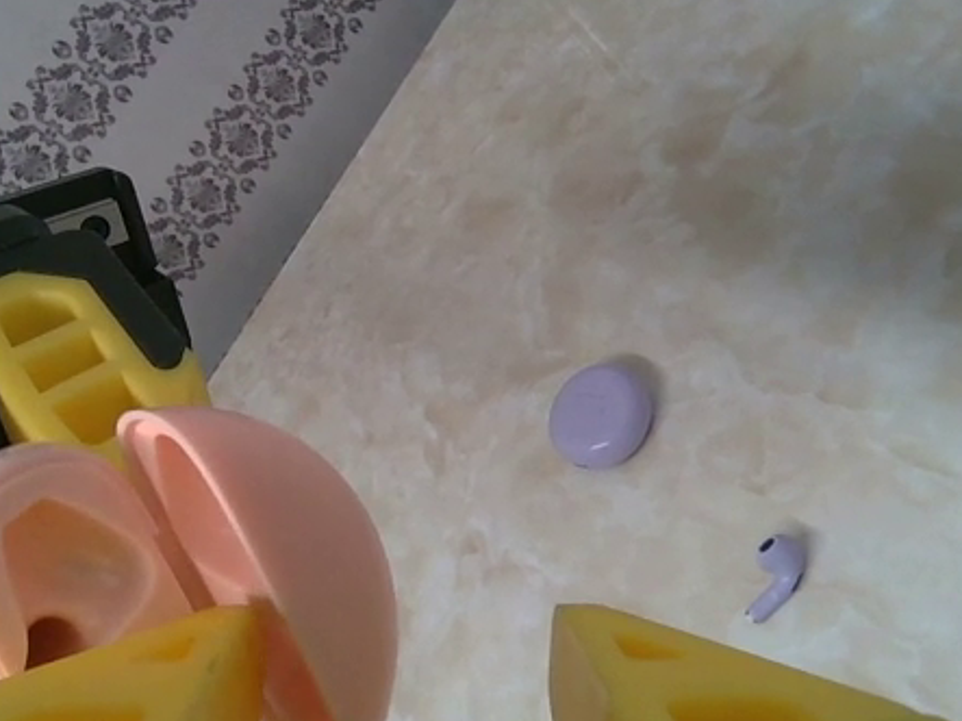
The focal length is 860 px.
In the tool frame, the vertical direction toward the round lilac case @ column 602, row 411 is down.
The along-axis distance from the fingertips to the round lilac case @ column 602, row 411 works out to 26 centimetres.
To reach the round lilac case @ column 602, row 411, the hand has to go right.
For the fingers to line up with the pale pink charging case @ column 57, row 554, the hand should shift 4 centimetres to the left.
